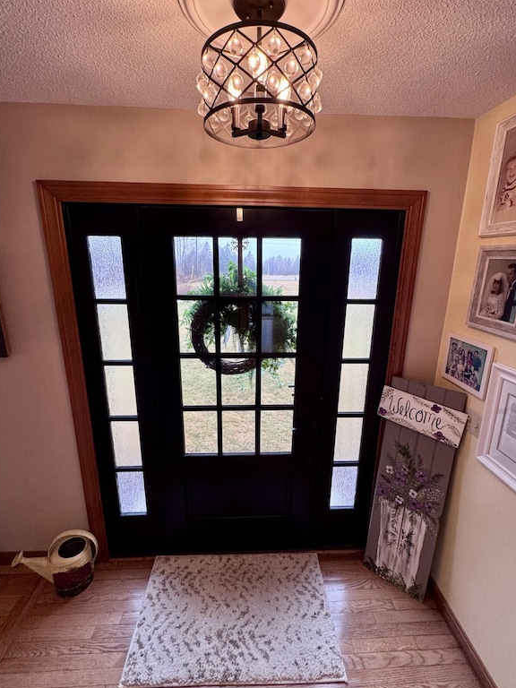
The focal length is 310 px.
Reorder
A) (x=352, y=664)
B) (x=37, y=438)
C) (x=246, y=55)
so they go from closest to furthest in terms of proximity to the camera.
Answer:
(x=246, y=55) < (x=352, y=664) < (x=37, y=438)

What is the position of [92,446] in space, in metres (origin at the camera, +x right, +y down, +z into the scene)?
(-0.92, 0.57, 1.72)

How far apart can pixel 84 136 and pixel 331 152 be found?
112cm

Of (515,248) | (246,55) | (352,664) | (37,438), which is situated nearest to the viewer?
(246,55)

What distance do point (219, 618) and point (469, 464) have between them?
1484 mm

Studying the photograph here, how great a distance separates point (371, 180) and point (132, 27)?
3.52 ft

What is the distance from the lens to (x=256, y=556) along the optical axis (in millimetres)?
1952

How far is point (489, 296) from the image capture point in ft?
4.37

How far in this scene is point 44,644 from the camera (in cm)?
151

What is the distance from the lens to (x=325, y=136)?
1.39 metres

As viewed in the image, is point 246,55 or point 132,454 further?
point 132,454

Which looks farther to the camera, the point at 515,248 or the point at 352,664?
the point at 352,664

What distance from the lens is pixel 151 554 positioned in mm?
1959

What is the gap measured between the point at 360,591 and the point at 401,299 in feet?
5.40

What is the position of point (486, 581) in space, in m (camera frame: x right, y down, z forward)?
(1.02, 1.06, 1.39)

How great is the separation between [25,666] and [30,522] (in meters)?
0.65

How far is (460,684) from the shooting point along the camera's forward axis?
1.39 meters

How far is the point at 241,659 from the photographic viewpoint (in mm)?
1446

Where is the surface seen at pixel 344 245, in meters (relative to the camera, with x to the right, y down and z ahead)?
(0.43, -0.50, 1.52)

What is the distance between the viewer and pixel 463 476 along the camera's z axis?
153 cm

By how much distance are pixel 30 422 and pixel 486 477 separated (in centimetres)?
229

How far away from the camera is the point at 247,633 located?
155 centimetres

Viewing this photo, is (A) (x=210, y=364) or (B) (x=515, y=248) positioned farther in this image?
(A) (x=210, y=364)
